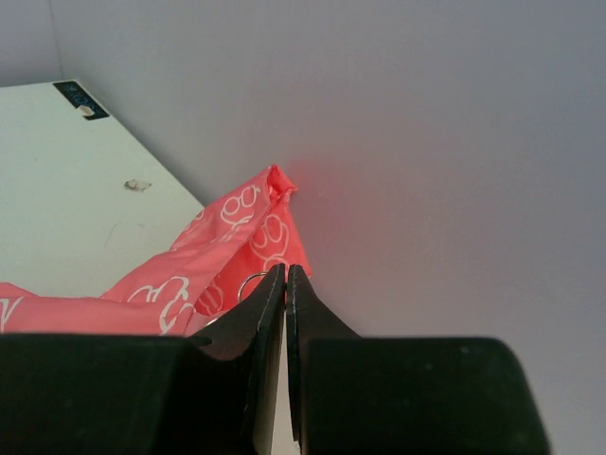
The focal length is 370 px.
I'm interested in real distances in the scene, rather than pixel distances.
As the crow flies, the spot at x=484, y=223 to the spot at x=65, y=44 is 66 cm.
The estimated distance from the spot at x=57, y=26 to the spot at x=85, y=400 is 72 cm.
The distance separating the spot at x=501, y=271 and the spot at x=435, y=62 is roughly 15 cm.
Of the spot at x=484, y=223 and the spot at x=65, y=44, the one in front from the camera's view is the spot at x=484, y=223.
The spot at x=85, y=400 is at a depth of 3 cm.
